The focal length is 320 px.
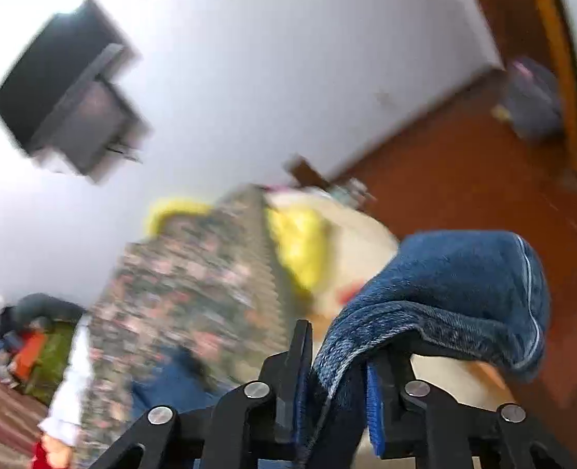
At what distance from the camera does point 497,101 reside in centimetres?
138.5

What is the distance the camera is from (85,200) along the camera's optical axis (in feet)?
4.714

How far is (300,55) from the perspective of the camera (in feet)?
4.567

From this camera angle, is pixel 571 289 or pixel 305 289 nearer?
pixel 305 289

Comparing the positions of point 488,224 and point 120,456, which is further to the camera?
point 488,224

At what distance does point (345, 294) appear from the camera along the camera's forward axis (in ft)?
1.514

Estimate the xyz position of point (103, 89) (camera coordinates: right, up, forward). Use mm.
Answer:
(-866, 654, 1167)

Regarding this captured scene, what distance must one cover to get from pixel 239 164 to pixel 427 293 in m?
1.553

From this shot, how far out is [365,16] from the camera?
1.345 meters

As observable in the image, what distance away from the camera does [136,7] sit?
108.2 centimetres

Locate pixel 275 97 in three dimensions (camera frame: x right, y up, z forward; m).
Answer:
(-0.077, 0.668, 1.469)

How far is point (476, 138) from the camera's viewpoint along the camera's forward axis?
4.250 ft

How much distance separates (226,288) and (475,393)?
0.420 metres

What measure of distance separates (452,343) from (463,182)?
1292mm

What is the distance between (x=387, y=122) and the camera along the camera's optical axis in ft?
5.448

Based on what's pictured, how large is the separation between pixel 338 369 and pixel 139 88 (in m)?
1.577

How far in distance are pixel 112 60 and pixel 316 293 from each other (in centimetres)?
145.4

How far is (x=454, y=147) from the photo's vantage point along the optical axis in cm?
135.6

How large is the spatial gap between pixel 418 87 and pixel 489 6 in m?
0.711

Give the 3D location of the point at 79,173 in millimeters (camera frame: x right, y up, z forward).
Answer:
(-1044, 300, 1311)

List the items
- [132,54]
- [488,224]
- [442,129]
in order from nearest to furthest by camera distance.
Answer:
[488,224]
[132,54]
[442,129]

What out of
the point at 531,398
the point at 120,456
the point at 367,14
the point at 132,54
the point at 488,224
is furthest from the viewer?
the point at 367,14

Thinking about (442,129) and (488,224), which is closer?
(488,224)
